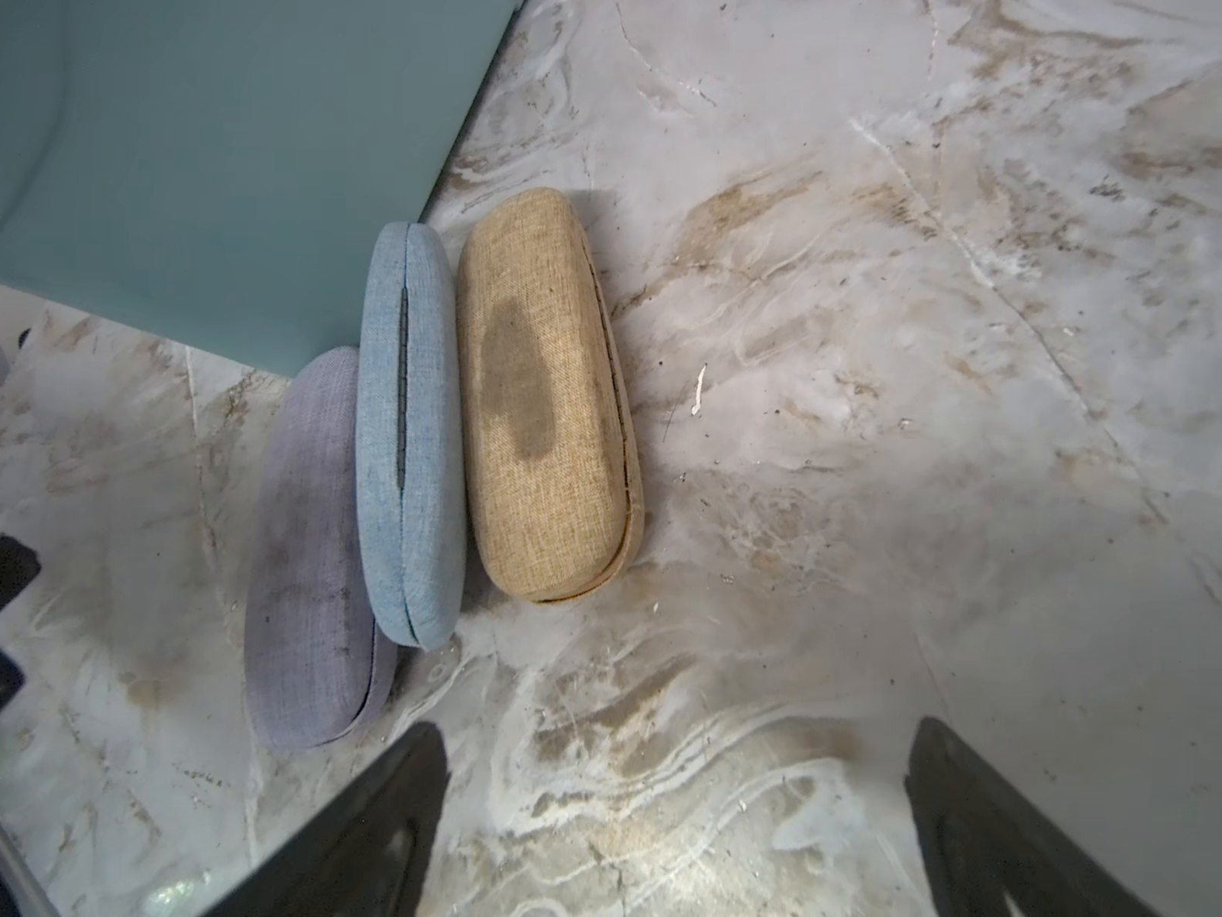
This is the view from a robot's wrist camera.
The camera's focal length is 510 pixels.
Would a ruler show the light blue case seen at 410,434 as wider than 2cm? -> yes
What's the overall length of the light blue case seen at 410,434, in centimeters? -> 14.9
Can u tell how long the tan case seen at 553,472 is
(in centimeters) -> 15.4
